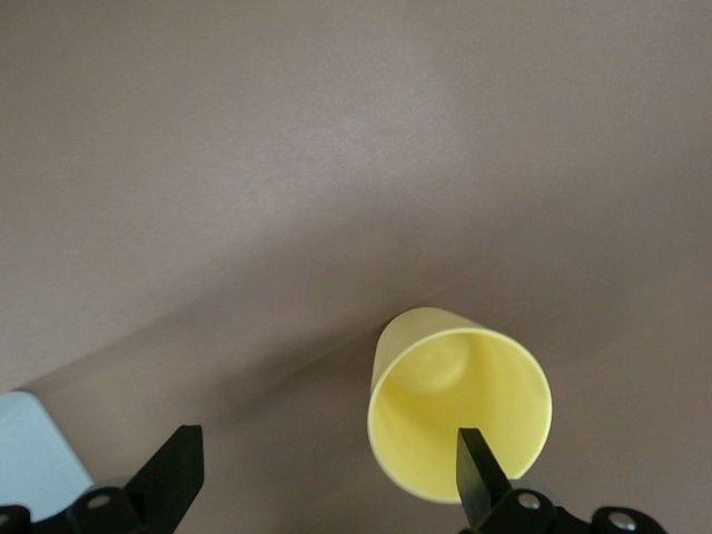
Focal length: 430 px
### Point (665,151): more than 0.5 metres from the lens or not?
nope

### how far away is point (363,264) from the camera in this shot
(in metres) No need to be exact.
0.25 metres

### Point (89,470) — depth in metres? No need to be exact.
0.26 metres

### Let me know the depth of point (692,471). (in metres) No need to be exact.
0.28 metres

